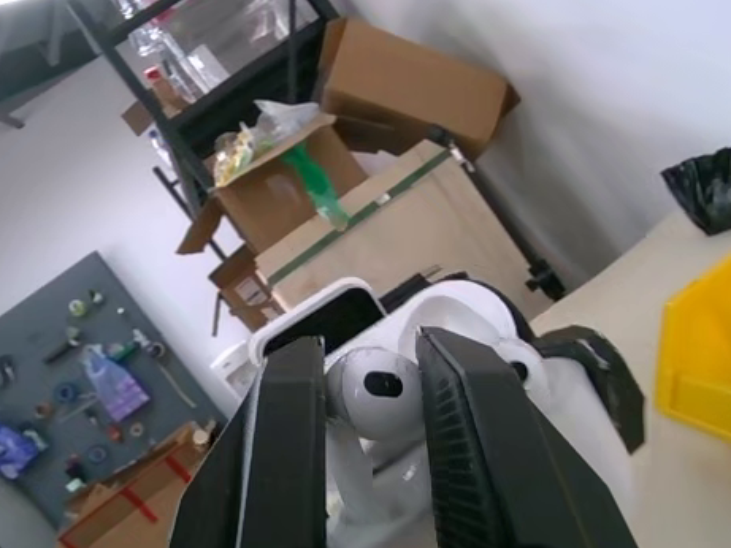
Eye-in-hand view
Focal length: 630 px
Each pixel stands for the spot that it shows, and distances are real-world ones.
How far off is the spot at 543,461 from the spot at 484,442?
6 mm
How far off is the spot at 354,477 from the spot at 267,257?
1017 mm
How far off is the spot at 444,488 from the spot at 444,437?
6 mm
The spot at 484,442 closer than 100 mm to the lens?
yes
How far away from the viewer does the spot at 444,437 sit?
79 mm
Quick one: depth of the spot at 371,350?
97 mm
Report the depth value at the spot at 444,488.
76 mm
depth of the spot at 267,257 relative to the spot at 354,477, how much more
1000 mm
